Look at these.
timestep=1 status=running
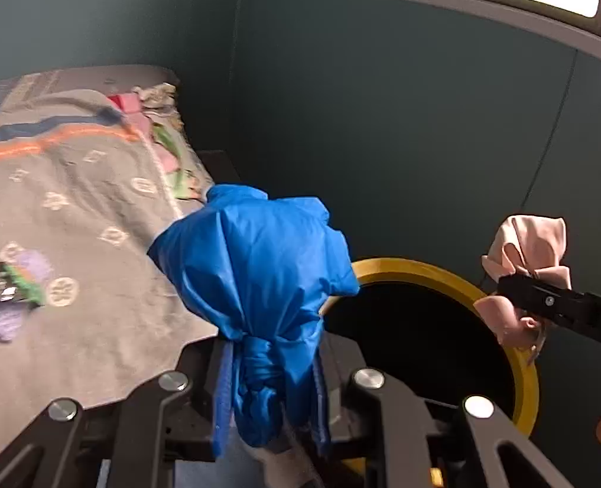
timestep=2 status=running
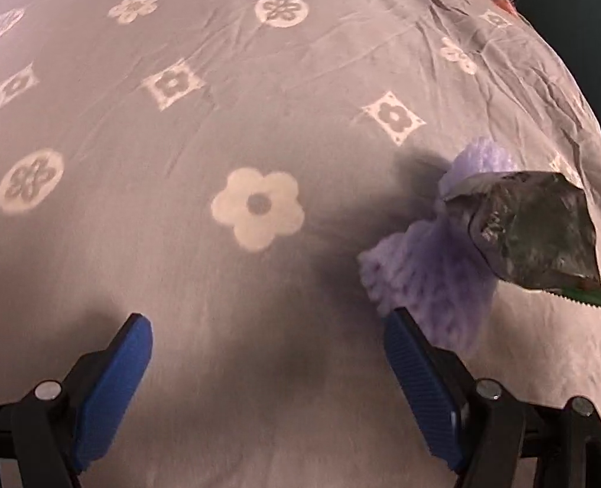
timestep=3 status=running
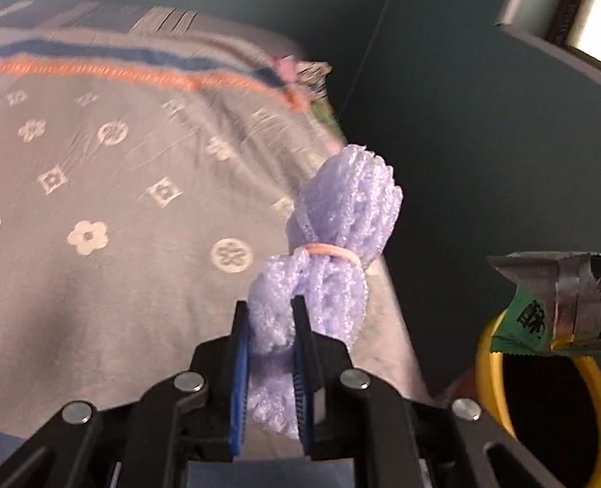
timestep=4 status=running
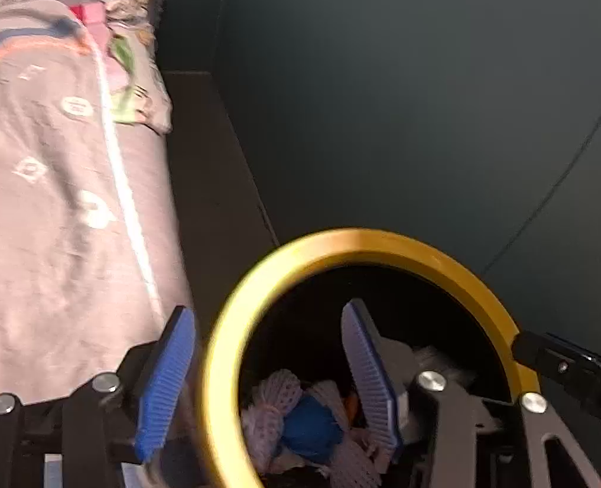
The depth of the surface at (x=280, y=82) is 35 in.
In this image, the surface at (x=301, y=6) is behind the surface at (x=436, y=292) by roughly 16 in.
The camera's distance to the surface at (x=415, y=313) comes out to 13 in.
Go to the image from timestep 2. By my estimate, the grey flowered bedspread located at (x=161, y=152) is 7 in from the camera.
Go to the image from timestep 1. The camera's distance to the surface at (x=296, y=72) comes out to 39 in.
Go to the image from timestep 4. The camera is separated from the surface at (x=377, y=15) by 20 in.
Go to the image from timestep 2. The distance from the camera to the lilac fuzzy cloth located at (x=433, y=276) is 6 in.
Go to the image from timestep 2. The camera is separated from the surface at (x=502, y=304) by 7 in.
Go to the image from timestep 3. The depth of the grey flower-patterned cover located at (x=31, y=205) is 13 in.
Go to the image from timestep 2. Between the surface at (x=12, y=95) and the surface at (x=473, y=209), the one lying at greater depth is the surface at (x=12, y=95).
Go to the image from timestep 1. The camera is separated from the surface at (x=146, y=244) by 18 in.
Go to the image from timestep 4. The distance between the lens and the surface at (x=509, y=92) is 13 in.
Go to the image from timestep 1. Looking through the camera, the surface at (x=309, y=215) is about 4 in away.
